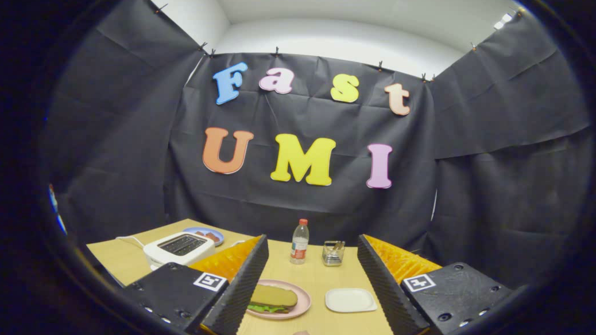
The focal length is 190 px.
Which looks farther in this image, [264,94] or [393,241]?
[264,94]

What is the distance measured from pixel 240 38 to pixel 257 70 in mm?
603

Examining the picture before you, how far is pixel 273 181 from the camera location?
1.070 meters

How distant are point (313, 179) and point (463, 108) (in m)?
1.075

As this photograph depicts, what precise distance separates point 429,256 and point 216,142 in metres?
1.585

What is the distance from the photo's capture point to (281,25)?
1.214 meters

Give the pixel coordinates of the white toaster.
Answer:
(178, 248)

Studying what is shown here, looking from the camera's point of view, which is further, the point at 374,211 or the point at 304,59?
the point at 304,59

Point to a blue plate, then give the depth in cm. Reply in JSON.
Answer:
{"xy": [219, 235], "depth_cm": 77.5}

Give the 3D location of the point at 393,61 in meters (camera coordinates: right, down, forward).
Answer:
(0.741, -0.986, 1.101)

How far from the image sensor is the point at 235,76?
113.6 cm

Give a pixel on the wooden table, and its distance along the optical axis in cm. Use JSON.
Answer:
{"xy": [316, 273], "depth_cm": 59.1}

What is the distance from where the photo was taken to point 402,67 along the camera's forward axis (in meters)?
1.090

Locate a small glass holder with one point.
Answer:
[333, 253]

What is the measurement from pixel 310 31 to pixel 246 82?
82.0 cm

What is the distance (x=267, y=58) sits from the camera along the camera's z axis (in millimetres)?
1155

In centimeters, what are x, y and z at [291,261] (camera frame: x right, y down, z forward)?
(-3.7, 43.5, 65.6)

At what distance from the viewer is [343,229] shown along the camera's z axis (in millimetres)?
1025

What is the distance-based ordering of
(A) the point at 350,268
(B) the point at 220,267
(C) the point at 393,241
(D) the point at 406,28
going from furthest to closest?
(D) the point at 406,28 → (C) the point at 393,241 → (A) the point at 350,268 → (B) the point at 220,267

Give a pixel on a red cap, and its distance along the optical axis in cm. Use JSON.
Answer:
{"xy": [303, 222], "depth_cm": 67.0}

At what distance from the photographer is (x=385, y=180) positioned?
1.020 meters

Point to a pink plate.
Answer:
(305, 298)

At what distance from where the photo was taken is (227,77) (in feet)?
3.726
